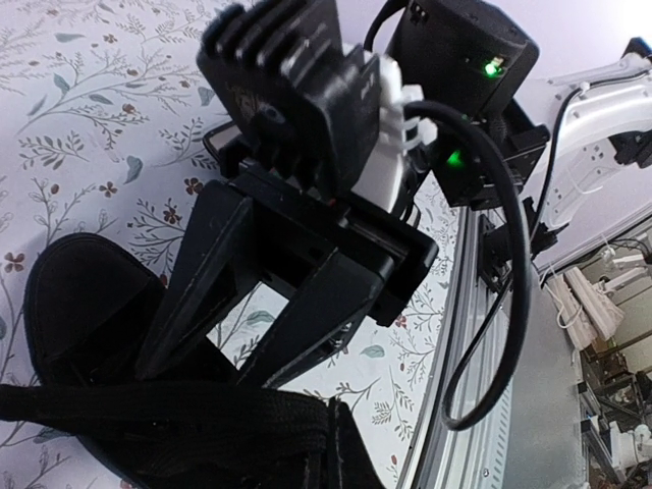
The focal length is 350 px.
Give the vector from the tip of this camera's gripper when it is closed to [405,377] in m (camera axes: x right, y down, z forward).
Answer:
(0.076, 0.074, 0.201)

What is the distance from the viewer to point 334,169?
0.258ft

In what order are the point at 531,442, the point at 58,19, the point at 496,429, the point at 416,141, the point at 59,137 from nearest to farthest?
the point at 416,141
the point at 59,137
the point at 58,19
the point at 496,429
the point at 531,442

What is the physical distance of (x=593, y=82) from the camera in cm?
19.6

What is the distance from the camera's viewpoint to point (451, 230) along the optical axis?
0.519 metres

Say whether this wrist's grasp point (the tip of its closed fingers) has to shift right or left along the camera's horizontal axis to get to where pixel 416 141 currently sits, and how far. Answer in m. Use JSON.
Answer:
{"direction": "right", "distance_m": 0.027}

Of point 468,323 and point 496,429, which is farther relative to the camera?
point 468,323

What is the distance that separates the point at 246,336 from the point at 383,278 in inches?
5.46

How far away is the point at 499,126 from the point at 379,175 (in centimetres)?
10.2

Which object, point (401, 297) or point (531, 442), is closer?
point (401, 297)

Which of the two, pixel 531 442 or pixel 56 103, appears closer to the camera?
pixel 56 103

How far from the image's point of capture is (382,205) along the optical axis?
0.129m

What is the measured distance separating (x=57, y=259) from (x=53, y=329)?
34 mm

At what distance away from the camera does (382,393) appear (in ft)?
0.879

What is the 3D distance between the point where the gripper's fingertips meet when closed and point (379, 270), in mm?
50

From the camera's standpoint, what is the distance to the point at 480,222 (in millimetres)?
619

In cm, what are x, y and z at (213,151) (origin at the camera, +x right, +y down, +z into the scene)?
(-8.7, -7.0, 26.0)

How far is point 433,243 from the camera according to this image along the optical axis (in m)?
0.123

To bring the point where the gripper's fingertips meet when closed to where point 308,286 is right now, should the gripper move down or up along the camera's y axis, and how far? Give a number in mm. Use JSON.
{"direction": "up", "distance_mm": 37}

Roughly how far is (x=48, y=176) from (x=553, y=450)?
2.386 ft

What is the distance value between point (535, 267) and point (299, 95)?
897 millimetres

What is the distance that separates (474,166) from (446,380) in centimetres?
24.3

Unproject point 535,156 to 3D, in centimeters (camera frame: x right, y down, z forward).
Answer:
(13.4, -5.3, 18.7)

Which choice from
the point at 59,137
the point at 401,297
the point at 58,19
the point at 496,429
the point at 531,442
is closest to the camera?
the point at 401,297

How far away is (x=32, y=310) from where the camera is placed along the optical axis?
4.62 inches

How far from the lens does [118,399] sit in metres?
0.109

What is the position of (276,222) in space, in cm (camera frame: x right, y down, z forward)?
(-1.7, -0.6, 12.6)
